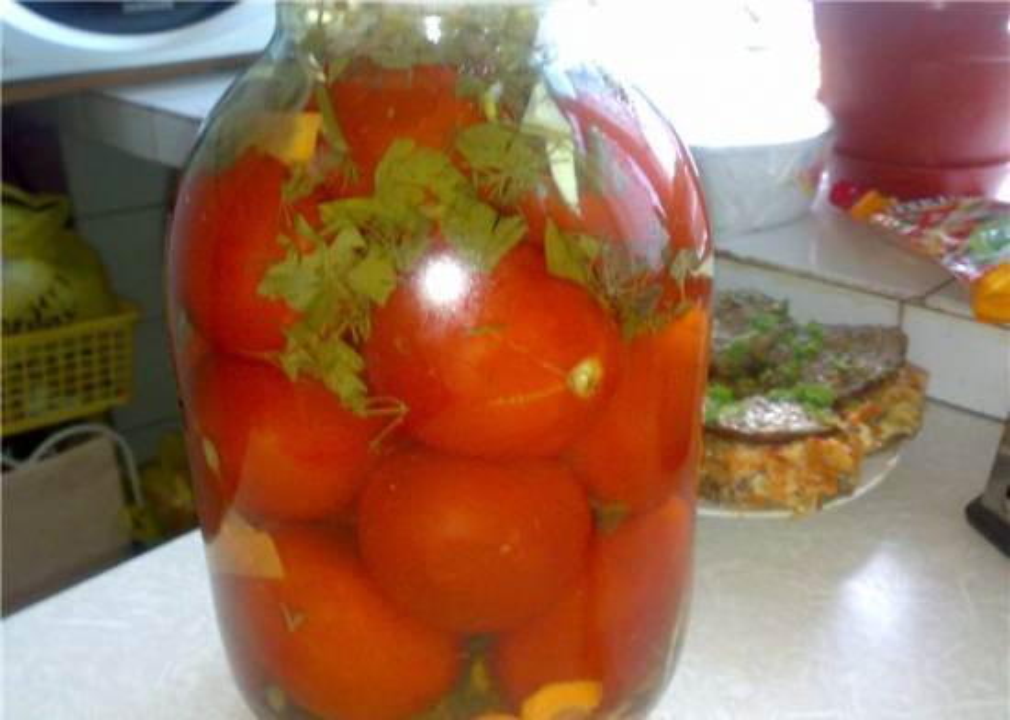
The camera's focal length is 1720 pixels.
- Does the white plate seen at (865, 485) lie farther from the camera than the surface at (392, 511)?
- Yes.
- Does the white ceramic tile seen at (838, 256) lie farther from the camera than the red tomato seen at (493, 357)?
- Yes.
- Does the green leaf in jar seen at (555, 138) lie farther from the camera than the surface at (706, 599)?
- No.
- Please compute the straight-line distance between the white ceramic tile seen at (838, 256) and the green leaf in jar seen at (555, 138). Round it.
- Around 38 cm.
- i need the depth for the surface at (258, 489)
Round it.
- Around 56 cm.
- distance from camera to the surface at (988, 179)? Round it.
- Around 93 cm.
